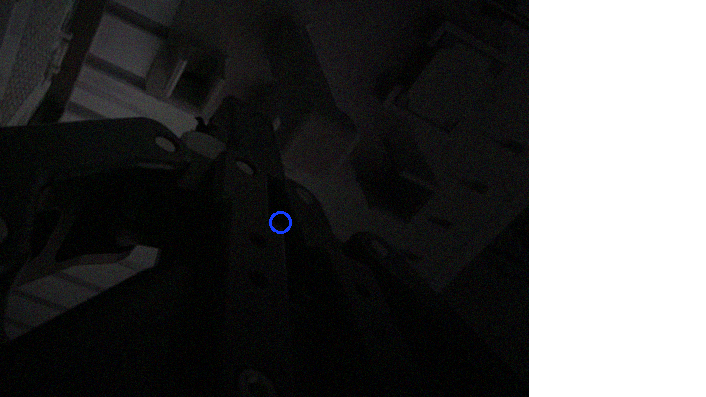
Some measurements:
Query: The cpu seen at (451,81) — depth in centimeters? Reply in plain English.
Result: The range from the camera to the cpu seen at (451,81) is 35.3 centimetres.
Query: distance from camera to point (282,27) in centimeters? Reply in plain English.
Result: In camera coordinates, point (282,27) has a depth of 33.9 centimetres.
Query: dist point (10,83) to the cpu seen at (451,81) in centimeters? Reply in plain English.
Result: In the real scene, point (10,83) and the cpu seen at (451,81) are separated by 26.8 centimetres, point to point.
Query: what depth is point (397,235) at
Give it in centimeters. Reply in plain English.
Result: The distance from the camera to point (397,235) is 45.4 centimetres.
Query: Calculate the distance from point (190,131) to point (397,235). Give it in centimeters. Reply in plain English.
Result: Taking depth into account, point (190,131) and point (397,235) are 34.3 centimetres apart.
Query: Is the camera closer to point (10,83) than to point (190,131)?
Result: No.
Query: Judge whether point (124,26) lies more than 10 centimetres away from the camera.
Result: Yes.
